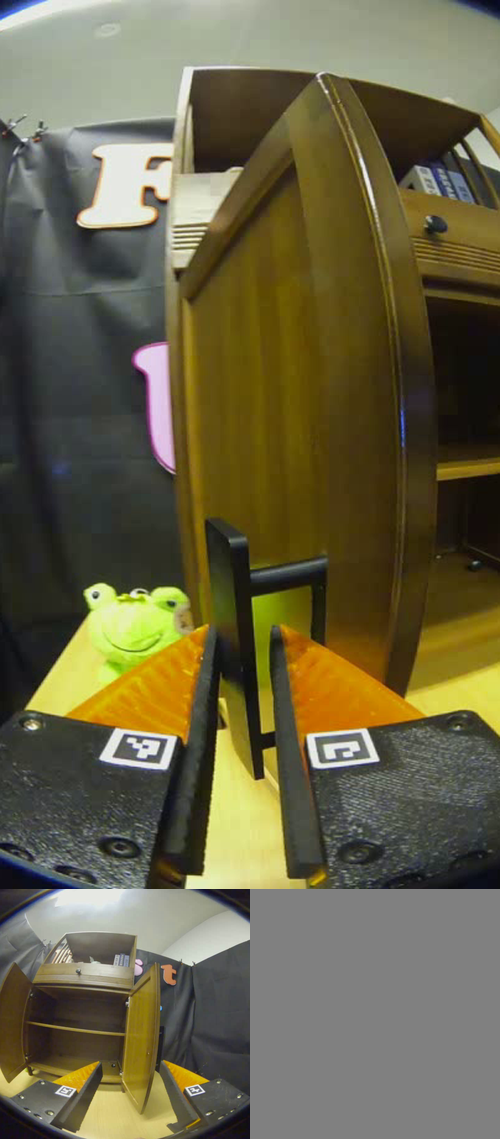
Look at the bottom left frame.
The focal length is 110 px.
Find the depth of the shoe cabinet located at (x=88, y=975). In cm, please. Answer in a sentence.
The estimated depth of the shoe cabinet located at (x=88, y=975) from the camera is 52.0 centimetres.

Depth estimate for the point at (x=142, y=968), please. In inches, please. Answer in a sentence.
The camera is separated from the point at (x=142, y=968) by 40.8 inches.

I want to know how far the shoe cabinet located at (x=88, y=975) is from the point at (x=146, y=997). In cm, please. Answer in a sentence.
The Euclidean distance from the shoe cabinet located at (x=88, y=975) to the point at (x=146, y=997) measures 36.6 centimetres.

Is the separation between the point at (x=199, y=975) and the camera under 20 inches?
No.

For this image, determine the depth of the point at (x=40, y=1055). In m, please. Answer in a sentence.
The point at (x=40, y=1055) appears at a camera distance of 0.544 metres.

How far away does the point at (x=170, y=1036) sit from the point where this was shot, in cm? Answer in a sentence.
Along the camera's viewing axis, the point at (x=170, y=1036) is 93.3 centimetres out.

